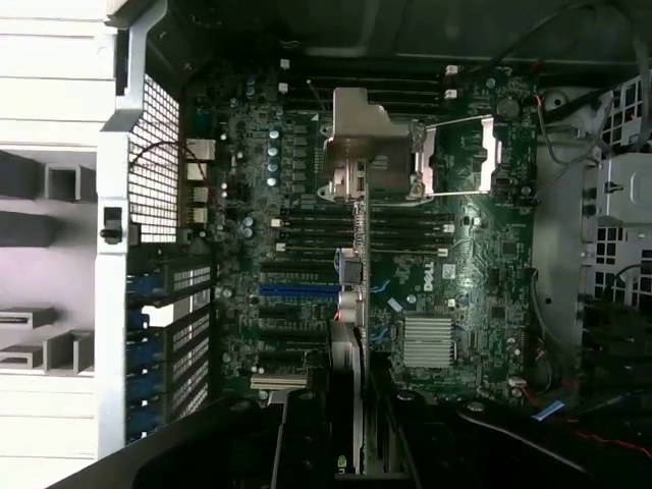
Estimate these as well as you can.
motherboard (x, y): x=458, y=255
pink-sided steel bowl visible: false
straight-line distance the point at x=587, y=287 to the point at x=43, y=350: 49.0 centimetres
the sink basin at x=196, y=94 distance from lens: can't see any sink basin
